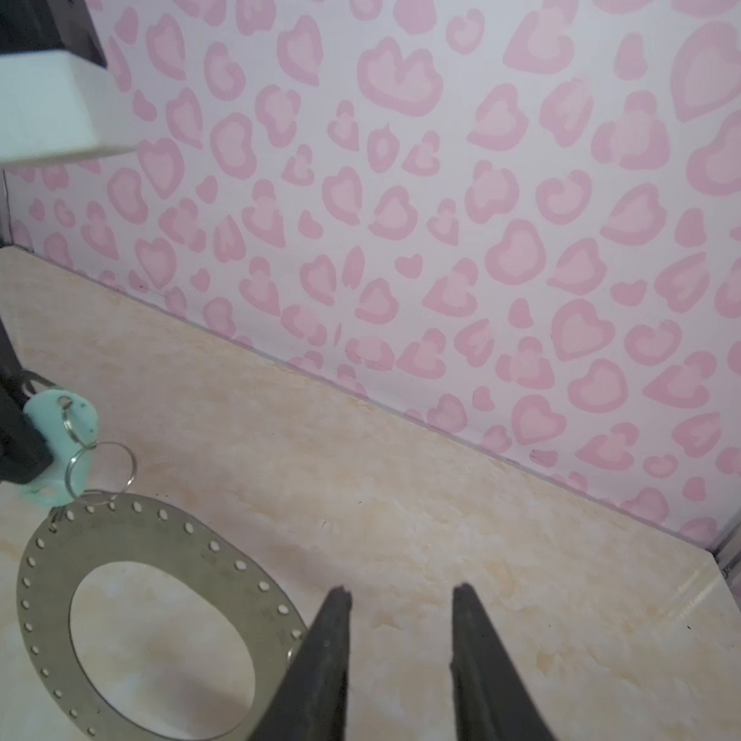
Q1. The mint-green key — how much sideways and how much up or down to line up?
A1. left by 12.0 centimetres and up by 0.8 centimetres

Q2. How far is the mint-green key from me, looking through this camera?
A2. approximately 14.5 centimetres

